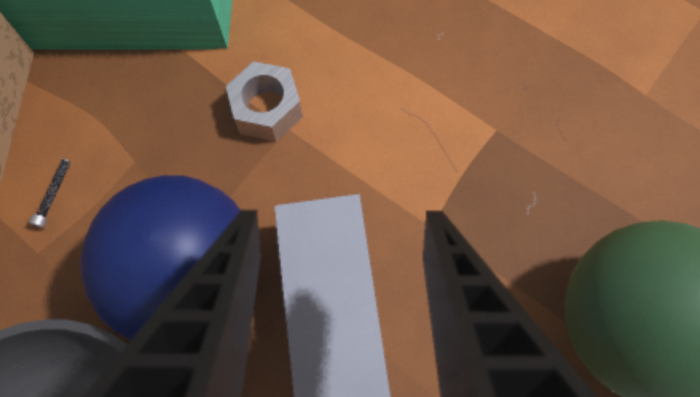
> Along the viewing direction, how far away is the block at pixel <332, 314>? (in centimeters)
22.1 cm
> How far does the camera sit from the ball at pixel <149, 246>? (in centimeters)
19.5 cm
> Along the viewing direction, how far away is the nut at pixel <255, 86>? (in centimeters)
26.7 cm
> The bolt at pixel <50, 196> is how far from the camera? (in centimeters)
25.6 cm
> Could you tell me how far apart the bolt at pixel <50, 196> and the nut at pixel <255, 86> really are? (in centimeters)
8.9 cm
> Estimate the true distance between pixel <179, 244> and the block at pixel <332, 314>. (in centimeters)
5.5 cm
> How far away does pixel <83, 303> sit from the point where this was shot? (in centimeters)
24.6 cm
